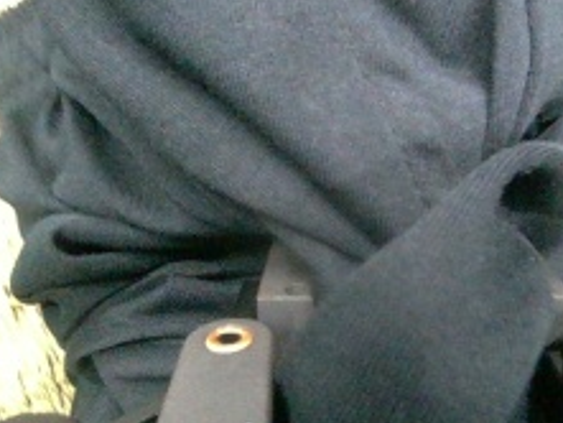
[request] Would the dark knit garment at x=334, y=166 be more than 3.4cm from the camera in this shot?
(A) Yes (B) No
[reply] (A) Yes
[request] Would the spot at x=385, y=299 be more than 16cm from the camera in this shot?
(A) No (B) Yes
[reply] (A) No
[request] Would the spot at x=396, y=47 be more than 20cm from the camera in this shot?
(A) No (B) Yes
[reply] (A) No
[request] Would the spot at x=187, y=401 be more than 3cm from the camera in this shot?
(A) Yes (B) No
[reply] (A) Yes
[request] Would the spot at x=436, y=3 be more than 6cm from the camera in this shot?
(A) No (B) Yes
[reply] (B) Yes
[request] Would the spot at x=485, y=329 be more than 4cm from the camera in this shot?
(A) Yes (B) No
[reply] (A) Yes
